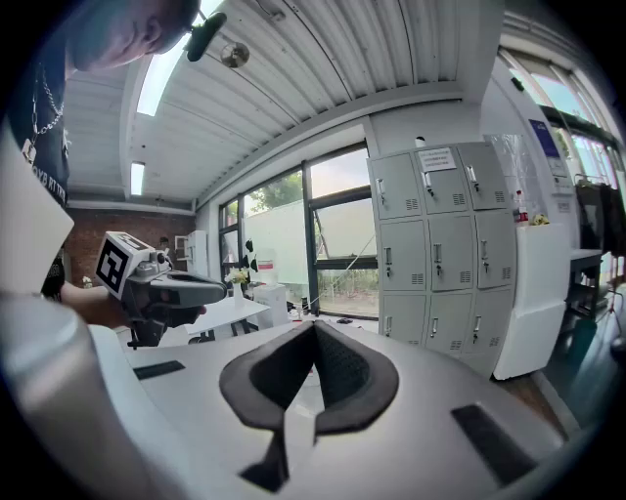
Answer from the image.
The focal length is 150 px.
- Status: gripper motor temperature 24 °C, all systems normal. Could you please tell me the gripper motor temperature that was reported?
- 24 °C
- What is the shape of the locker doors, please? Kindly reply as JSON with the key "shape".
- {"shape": "rectangular"}
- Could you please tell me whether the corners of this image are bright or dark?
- The corners are dark, as the round fisheye view leaves them black.
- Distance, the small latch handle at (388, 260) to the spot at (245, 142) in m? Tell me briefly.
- Around 2.45 meters, point to point.
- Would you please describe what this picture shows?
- It is a wide-angle view of a bright indoor room with grey metal lockers, large windows, a white table and a person at the left holding a gripper-like device with a black-and-white marker, seen past dark gripper fingers in the foreground.
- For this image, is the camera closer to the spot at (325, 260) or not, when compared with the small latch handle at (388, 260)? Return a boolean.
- false
